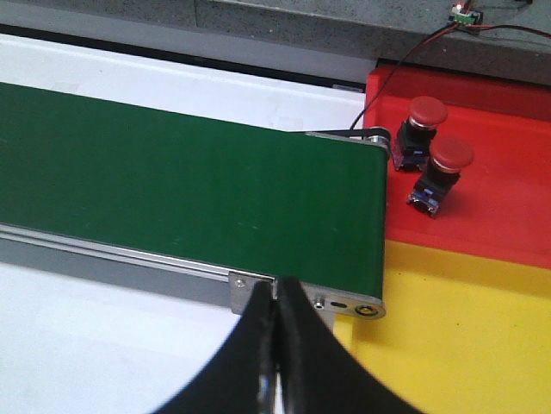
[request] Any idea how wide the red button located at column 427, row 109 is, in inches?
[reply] 1.4 inches.
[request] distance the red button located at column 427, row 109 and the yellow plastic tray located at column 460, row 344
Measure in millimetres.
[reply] 212 millimetres.
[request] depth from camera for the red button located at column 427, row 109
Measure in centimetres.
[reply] 40.9 centimetres.
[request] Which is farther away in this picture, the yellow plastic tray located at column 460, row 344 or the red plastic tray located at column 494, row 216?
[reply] The red plastic tray.
